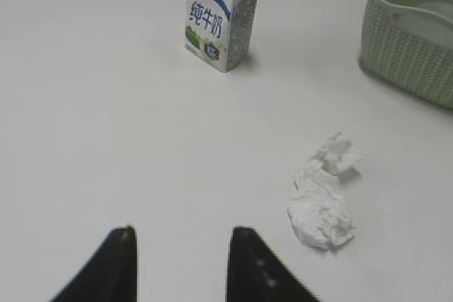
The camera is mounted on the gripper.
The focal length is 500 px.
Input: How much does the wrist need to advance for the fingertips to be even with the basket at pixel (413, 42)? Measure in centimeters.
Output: ~35.2 cm
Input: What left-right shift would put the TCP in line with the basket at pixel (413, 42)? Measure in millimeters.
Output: Right 212 mm
